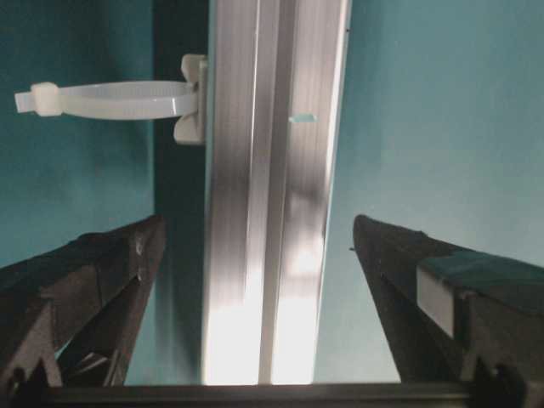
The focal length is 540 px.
Q1. How far away does the rail located at (x=272, y=212) sit from the point where this was shot?
A1. approximately 12.6 cm

Q2. depth from camera for the point at (x=173, y=18)
A2. approximately 15.4 cm

Q3. Which has the lower depth value, the point at (x=189, y=337) or the point at (x=62, y=32)?
A3. the point at (x=62, y=32)

